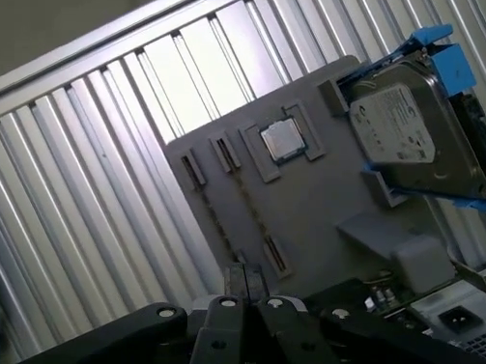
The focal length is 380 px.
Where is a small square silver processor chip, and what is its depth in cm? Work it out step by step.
Position in the image: (283, 139)
Edges: (275, 122), (290, 156)
Size in the image = √((290 − 275)² + (156 − 122)²) = 37 px
Actual size ≈ 3.5 cm
Depth = focal length × actual size ÷ size in the image = 380 × 3.5 ÷ 37 = 35.9 cm
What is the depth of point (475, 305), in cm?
34.7
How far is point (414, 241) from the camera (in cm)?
23.9
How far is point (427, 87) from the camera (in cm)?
22.7
